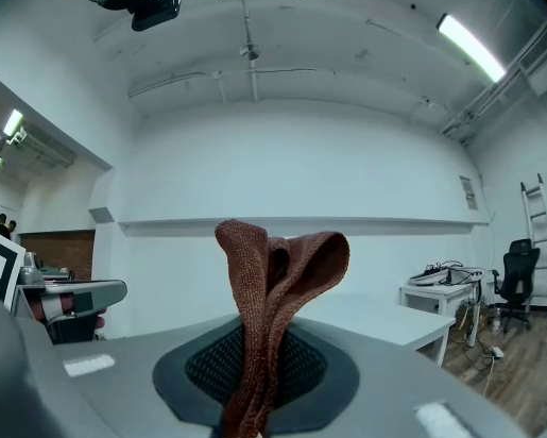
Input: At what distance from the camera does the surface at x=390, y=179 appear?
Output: 1.50 m.
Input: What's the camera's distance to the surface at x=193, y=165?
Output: 1.48 m.
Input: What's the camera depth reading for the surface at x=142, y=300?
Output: 1.23 m.
